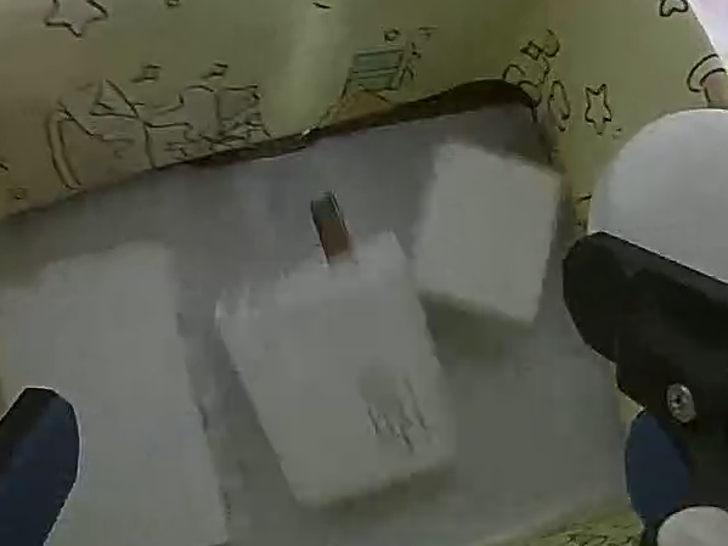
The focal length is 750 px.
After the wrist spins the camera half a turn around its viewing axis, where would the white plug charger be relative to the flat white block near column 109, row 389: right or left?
left
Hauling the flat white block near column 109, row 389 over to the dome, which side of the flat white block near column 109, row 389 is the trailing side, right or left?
left
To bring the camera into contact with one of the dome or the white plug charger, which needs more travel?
the white plug charger
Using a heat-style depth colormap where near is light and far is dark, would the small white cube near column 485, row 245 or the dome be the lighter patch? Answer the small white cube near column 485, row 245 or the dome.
the dome
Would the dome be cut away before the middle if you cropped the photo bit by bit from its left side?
no
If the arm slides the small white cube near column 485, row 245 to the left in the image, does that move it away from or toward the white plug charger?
toward
